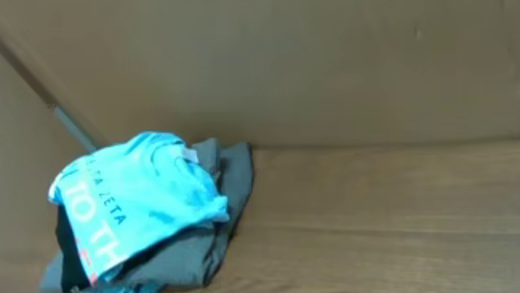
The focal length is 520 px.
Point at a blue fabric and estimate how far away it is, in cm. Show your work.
Position in the image: (136, 192)
Endpoints: (72, 228), (199, 166)
Size in the image = √((199 - 72)² + (228 - 166)²) = 141 px
Real size ≈ 19.5 cm
Depth = focal length · real size / size in the image = 520 · 19.5 / 141 = 71.9 cm
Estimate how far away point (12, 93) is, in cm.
102.9
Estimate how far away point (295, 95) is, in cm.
78.1
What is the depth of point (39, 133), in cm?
107.7
